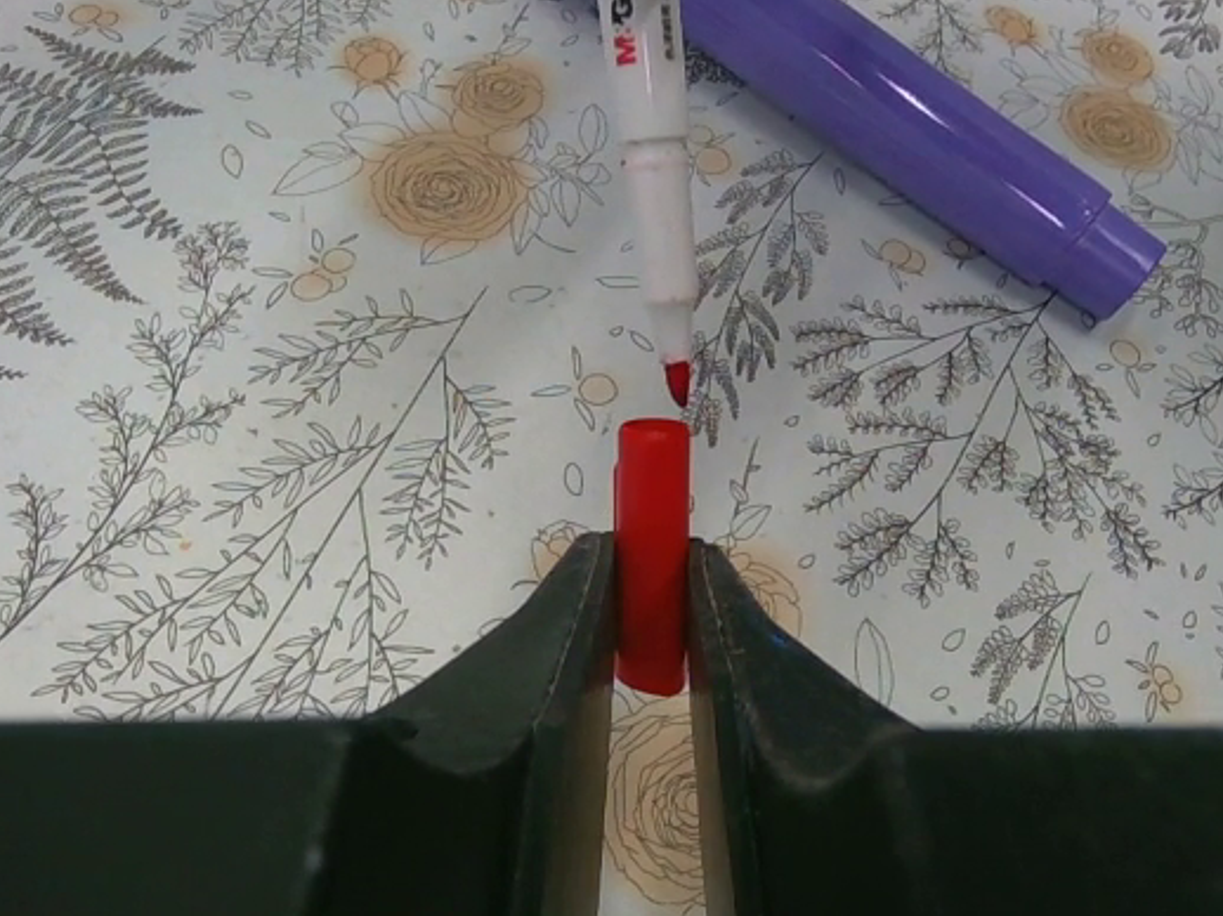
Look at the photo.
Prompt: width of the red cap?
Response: Just about 1.0 centimeters.

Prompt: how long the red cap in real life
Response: I'd guess 4.3 centimeters.

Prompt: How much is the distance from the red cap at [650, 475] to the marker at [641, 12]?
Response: About 6.1 centimeters apart.

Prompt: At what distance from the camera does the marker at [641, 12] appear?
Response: 11.1 centimeters from the camera.

